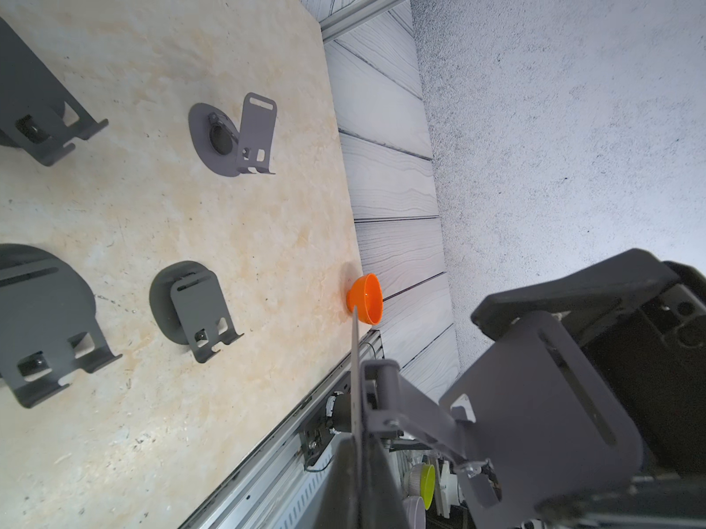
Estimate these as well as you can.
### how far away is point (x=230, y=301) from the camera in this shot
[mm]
Approximately 368 millimetres.

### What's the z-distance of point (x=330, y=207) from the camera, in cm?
Roughly 64.9 centimetres.

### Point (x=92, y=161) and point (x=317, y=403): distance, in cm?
Estimated: 42.0 centimetres.

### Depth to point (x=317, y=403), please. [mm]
The depth is 494 millimetres.

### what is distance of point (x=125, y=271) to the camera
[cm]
Point (x=125, y=271) sits about 26.3 centimetres away.

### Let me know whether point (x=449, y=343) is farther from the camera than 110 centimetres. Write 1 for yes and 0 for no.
0

